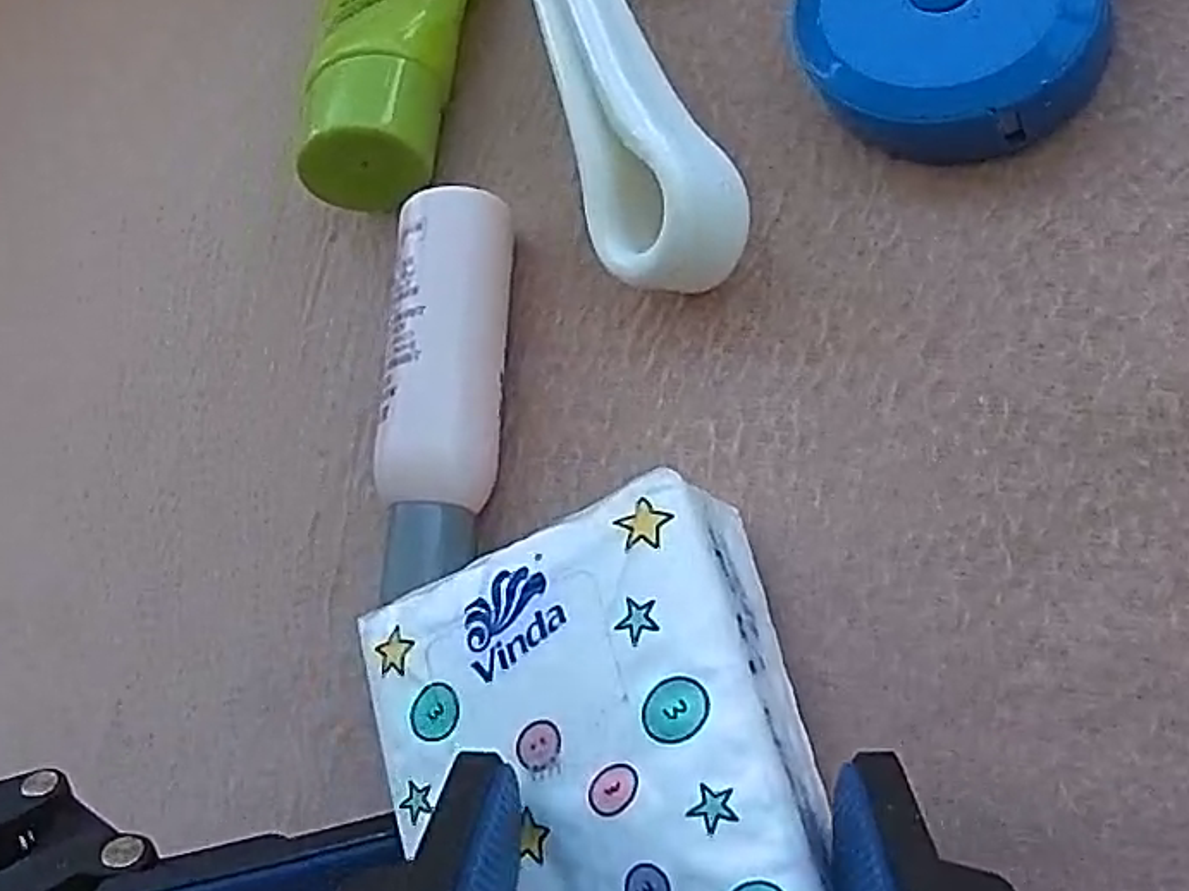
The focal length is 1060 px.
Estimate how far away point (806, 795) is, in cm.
12.1
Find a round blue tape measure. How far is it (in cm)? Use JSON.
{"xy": [950, 21], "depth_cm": 14.1}
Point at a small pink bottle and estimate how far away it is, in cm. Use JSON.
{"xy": [443, 346], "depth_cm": 16.4}
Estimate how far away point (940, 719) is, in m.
0.132
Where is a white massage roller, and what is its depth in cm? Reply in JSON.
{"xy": [596, 2], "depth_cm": 16.3}
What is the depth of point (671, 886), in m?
0.116
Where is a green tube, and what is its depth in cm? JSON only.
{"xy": [391, 40], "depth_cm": 19.0}
